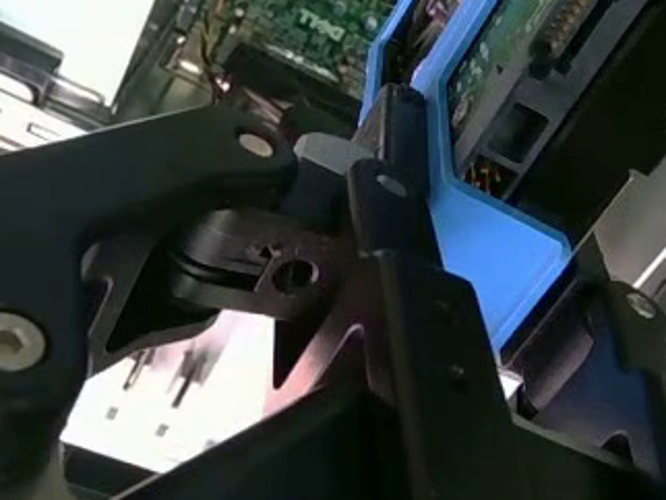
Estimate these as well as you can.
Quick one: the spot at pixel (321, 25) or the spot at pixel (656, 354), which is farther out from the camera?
the spot at pixel (321, 25)
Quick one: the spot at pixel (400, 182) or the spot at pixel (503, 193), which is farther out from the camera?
the spot at pixel (503, 193)
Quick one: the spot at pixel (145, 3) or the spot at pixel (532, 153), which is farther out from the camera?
the spot at pixel (145, 3)
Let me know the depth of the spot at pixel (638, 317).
122 mm
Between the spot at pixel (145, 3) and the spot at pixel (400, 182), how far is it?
217 mm
